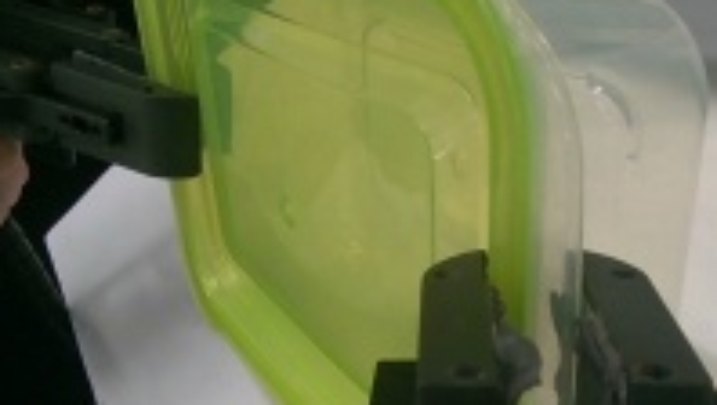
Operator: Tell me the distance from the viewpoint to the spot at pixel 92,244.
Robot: 45 cm.
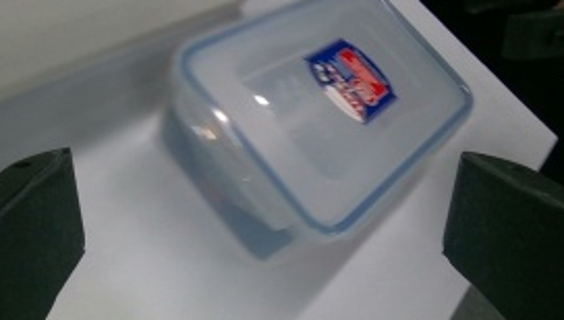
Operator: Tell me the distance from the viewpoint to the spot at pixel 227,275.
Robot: 25 cm.
